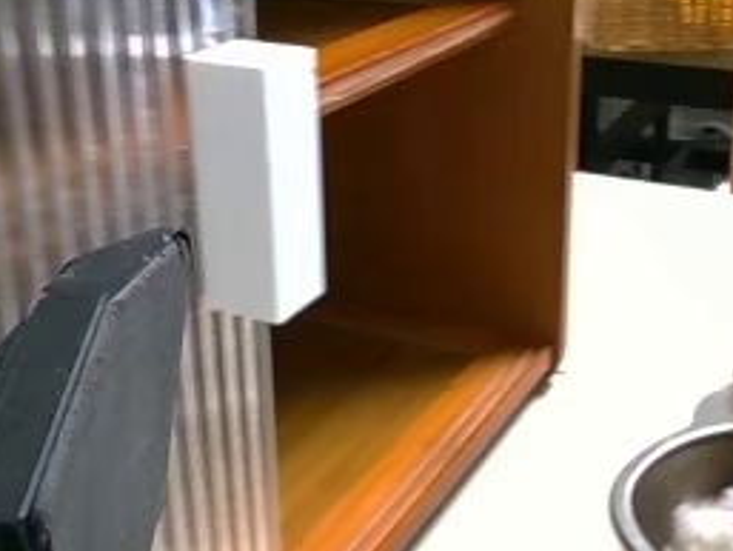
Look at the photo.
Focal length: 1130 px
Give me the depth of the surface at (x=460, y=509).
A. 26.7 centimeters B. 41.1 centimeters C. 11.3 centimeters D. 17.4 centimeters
B
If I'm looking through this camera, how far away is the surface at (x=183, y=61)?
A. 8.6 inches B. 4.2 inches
A
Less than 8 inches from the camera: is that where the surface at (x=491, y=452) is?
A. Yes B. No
B
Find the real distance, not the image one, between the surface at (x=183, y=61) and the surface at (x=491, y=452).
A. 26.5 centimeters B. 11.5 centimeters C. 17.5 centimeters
A
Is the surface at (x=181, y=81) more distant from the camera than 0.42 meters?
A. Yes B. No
B
